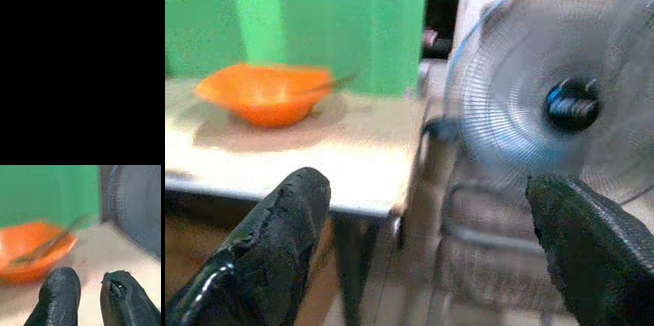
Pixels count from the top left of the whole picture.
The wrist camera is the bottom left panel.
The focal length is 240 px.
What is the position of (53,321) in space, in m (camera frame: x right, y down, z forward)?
(-0.007, 0.020, 0.063)

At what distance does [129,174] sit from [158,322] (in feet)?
2.132

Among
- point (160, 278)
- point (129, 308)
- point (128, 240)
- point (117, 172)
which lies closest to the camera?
point (129, 308)

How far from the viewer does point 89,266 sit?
0.450 metres

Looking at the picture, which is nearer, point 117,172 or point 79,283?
point 79,283

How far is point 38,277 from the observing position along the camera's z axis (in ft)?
1.289

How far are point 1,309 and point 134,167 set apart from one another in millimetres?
511

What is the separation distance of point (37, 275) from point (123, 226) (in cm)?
39.1

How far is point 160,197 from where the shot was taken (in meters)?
0.696

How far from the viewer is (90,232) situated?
1.975 ft

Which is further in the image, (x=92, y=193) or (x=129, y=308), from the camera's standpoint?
(x=92, y=193)

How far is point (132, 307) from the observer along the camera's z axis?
7.0 cm

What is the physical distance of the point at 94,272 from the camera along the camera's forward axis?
1.402ft

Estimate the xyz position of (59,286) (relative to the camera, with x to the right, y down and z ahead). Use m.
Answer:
(-0.007, 0.013, 0.078)

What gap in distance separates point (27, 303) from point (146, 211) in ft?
1.570

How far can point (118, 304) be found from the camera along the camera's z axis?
0.241 ft

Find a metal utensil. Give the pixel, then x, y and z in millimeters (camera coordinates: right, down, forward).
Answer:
(52, 241), at (-54, -7, 459)

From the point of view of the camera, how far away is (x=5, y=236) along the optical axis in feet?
1.608
